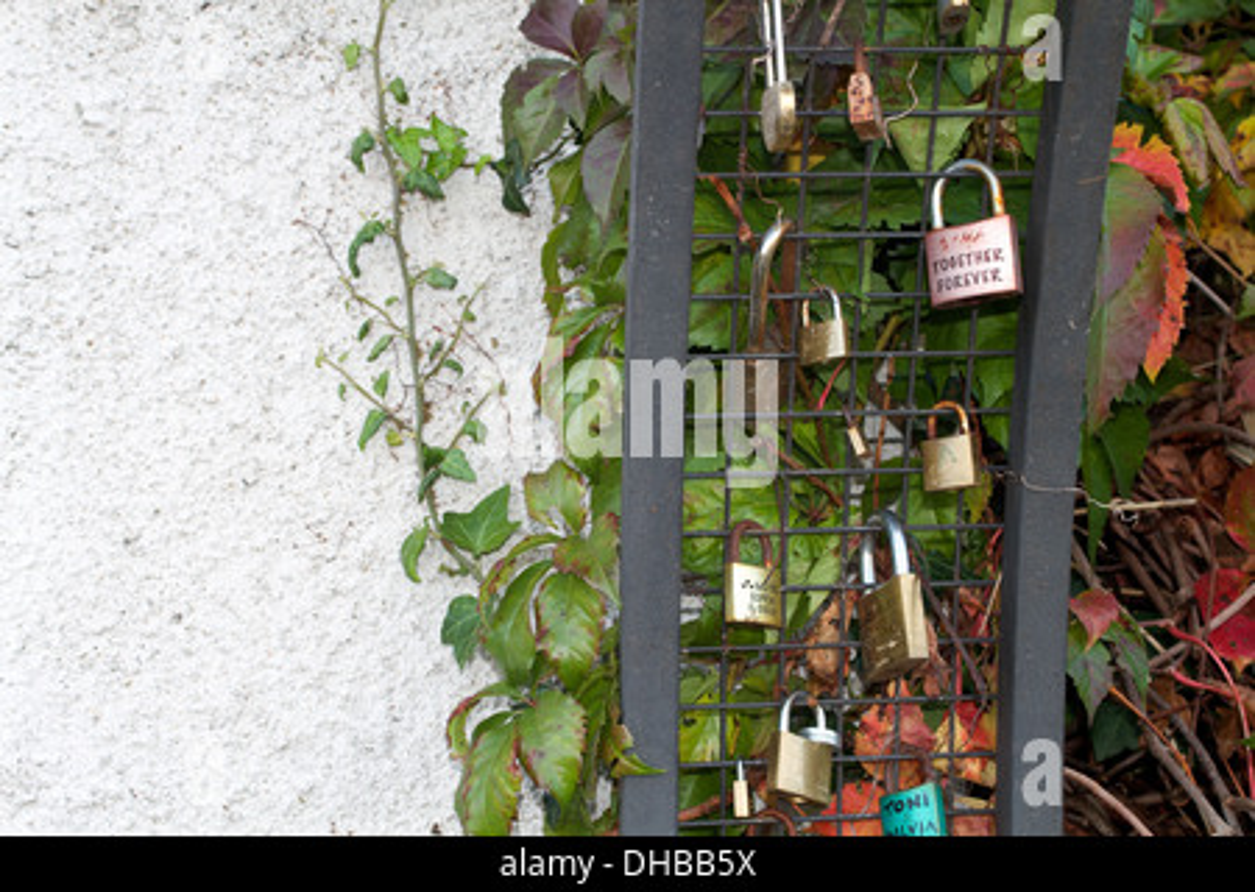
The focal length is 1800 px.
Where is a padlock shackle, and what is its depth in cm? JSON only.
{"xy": [762, 282], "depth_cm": 88.2}
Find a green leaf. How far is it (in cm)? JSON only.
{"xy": [492, 779], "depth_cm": 96.2}
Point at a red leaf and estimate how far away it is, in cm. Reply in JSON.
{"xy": [1125, 330], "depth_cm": 93.7}
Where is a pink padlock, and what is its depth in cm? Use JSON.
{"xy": [971, 249], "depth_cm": 87.3}
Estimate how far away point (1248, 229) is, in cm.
112.4
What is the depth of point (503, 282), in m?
1.055
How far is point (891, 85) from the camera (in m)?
0.930
